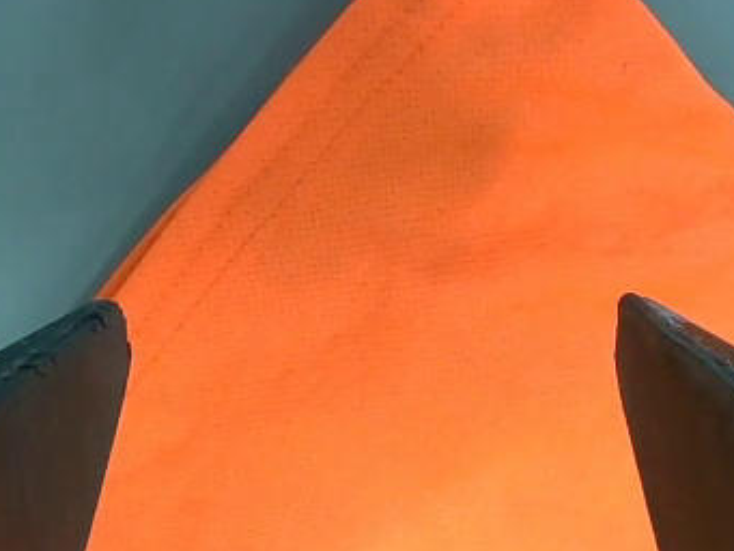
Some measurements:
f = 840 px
Q: Which one's nearer, the surface at (x=442, y=478) or the surface at (x=117, y=349)? Use a full sentence.
A: Comparing how far the surface at (x=442, y=478) and the surface at (x=117, y=349) are from the camera, the nearer is the surface at (x=117, y=349).
Q: What's the distance between the surface at (x=468, y=233) and the surface at (x=483, y=311)? Measure in centimetres. Use a full sentence.
A: The 3D distance between the surface at (x=468, y=233) and the surface at (x=483, y=311) comes to 2 cm.
Q: What depth does the camera see the surface at (x=257, y=237) at? Measure in centimetres. Use a full sentence.
A: The estimated depth of the surface at (x=257, y=237) from the camera is 18 cm.
Q: Distance, the surface at (x=117, y=349) to the surface at (x=257, y=237)? Measure in centimetres. Use a full sentence.
A: A string stretched from the surface at (x=117, y=349) to the surface at (x=257, y=237) would measure 5 cm.
Q: If you measured straight from the surface at (x=631, y=85) to the surface at (x=442, y=478) with a ruler, what would you get? Measure in centimetres. Use a full sentence.
A: Going straight from the surface at (x=631, y=85) to the surface at (x=442, y=478) covers 10 cm.
Q: Let me know the depth of the surface at (x=468, y=233). Measure in centimetres. Use a full sentence.
A: The range from the camera to the surface at (x=468, y=233) is 19 cm.
Q: distance from camera to the surface at (x=631, y=85)? Measure in centimetres. Use a full sentence.
A: The camera is separated from the surface at (x=631, y=85) by 19 cm.
